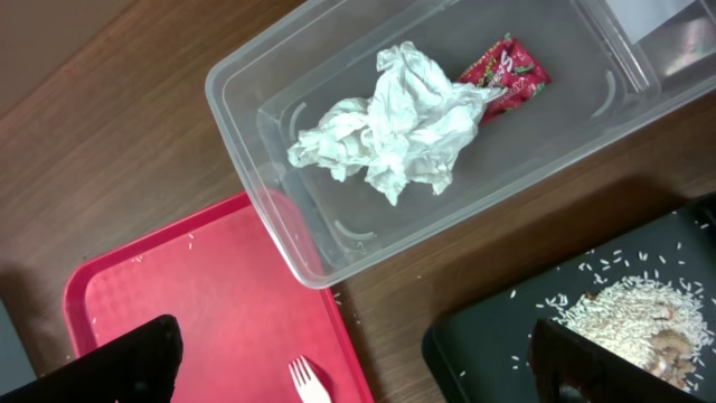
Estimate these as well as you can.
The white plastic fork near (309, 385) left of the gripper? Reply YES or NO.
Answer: YES.
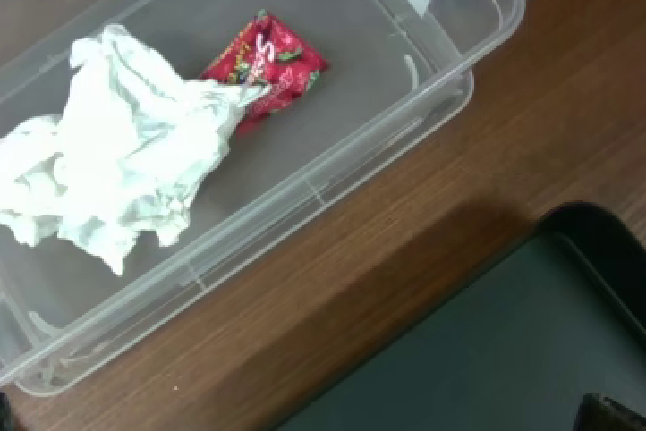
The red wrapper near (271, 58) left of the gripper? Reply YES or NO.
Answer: YES.
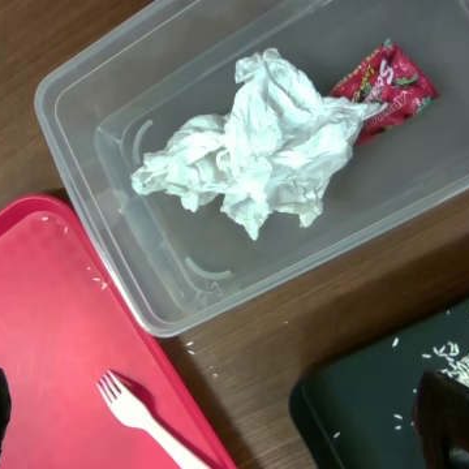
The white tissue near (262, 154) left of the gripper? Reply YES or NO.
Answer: NO.
